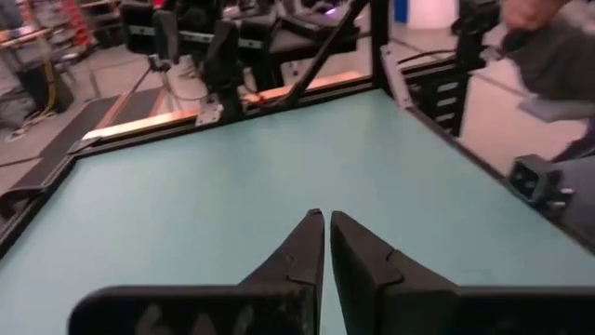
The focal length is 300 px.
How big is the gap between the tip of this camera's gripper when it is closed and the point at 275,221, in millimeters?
345

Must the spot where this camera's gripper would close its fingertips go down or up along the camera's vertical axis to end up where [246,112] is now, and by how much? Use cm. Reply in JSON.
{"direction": "up", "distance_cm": 16.2}

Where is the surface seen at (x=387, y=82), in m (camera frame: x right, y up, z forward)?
(0.213, 0.216, 0.735)

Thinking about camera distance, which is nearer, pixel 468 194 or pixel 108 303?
pixel 108 303

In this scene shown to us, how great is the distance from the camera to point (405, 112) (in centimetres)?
67.5

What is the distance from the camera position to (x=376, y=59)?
0.697 meters

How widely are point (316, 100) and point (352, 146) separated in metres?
0.229

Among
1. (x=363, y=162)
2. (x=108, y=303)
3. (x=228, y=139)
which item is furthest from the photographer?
(x=228, y=139)

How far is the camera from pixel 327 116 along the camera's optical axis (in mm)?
712

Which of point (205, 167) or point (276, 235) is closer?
point (276, 235)

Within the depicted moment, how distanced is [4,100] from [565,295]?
511.1 cm

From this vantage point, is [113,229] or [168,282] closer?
[168,282]

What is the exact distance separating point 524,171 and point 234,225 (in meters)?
0.402

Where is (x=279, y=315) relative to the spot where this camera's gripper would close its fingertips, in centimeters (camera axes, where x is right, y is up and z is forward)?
(-1.3, 0.2, -7.5)

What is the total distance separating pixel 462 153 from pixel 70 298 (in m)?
0.620

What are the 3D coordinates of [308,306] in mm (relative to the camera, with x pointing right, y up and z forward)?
(1, -16, 35)

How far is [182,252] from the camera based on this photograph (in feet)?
1.390

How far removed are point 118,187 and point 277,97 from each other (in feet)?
1.347

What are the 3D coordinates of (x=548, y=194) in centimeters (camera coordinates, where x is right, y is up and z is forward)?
(30.5, -2.9, 36.5)

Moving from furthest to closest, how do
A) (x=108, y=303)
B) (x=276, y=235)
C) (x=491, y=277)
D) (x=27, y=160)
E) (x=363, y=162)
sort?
1. (x=27, y=160)
2. (x=363, y=162)
3. (x=276, y=235)
4. (x=491, y=277)
5. (x=108, y=303)

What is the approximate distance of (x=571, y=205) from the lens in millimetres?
364

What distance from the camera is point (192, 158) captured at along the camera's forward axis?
2.122 ft

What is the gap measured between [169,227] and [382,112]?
0.504 m

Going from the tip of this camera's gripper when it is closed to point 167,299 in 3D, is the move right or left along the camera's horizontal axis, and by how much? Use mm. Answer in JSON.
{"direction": "left", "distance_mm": 25}

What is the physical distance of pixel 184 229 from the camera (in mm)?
464

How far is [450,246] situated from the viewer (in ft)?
1.192

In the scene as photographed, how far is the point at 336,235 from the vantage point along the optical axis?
0.091 m
